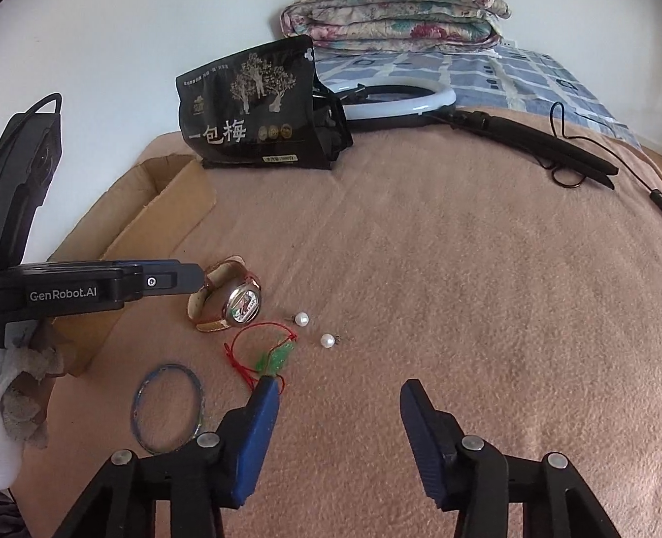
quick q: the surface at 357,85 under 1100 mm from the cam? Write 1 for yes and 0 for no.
1
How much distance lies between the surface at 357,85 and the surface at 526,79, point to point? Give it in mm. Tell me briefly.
Estimated: 456 mm.
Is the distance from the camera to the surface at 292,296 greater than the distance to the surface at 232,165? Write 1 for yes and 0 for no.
0
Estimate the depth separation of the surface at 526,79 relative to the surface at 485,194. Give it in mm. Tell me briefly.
About 286 mm further away.
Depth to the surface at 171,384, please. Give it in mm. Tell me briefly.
That's 186 mm.
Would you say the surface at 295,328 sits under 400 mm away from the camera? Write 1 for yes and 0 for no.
1
